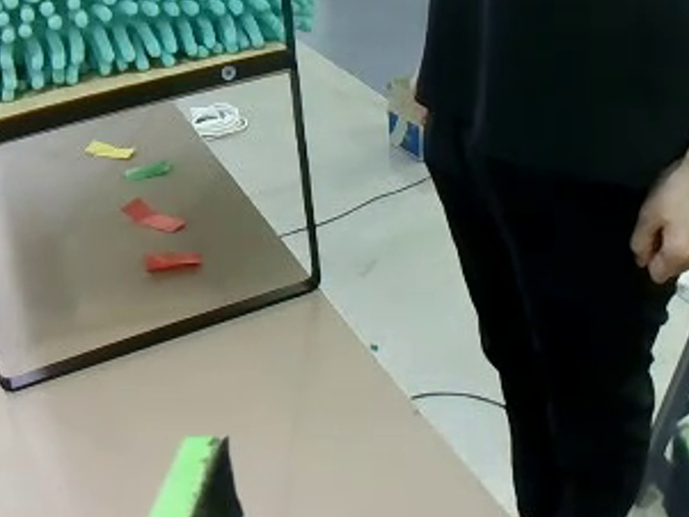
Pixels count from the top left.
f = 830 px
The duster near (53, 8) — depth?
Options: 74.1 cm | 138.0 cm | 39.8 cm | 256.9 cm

39.8 cm

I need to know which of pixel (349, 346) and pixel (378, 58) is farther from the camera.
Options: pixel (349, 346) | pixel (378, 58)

pixel (378, 58)

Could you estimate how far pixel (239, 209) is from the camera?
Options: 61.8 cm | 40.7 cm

61.8 cm

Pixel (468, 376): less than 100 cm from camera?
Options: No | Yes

No

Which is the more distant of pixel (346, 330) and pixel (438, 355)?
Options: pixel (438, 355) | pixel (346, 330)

pixel (438, 355)

